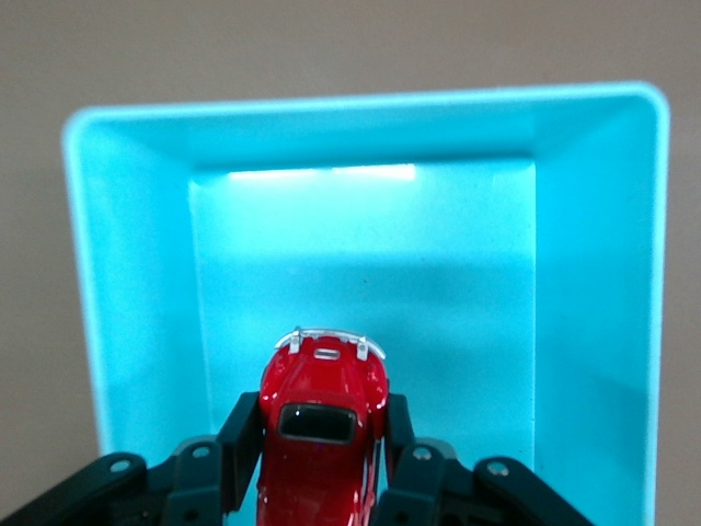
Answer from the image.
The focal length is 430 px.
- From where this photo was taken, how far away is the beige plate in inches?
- Not in the image
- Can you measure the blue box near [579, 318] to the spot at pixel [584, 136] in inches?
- Roughly 4 inches
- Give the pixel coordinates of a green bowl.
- No green bowl visible
